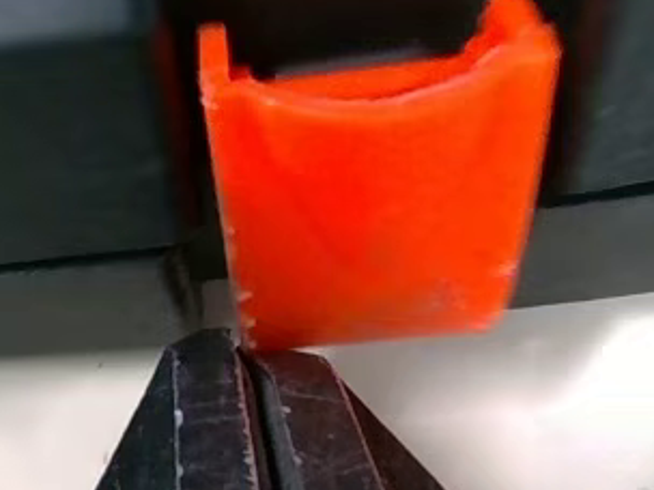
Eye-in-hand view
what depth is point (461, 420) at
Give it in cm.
About 11.7 centimeters
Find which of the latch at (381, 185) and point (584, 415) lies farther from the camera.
Point (584, 415)
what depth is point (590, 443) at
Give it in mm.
About 117 millimeters
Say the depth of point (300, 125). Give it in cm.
About 7.6 centimeters
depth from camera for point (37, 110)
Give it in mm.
About 73 millimeters
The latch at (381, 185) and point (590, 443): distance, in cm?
About 5.7 centimeters
